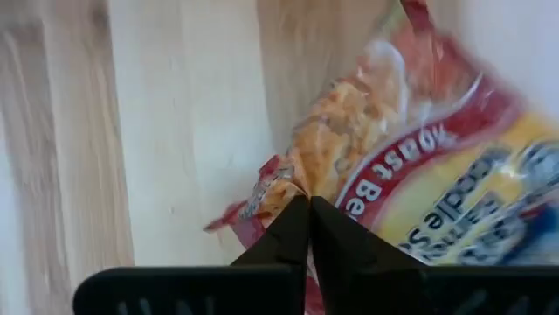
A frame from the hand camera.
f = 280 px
### Pixel [98, 221]: more than 0.1 m from the lens or not?
yes

### Could you tell me how far apart pixel [289, 248] and pixel [58, 69] really are (meters)? No need to be exact.
0.21

### how far apart pixel [195, 189] and pixel [190, 101]
(Unit: meters) No need to be exact.
0.06

### Find the distance between pixel [98, 221] and pixel [134, 177]. (Unit: meters) No need to be exact.
0.04

### please estimate depth for pixel [134, 177]
(Unit: meters) No need to be exact.
0.18

### How far is pixel [289, 248] from where the picture was taken (meters)? No need to be exact.
0.06

### So how far away from us is pixel [78, 37] in this picture (meters)? No need to be exact.
0.19

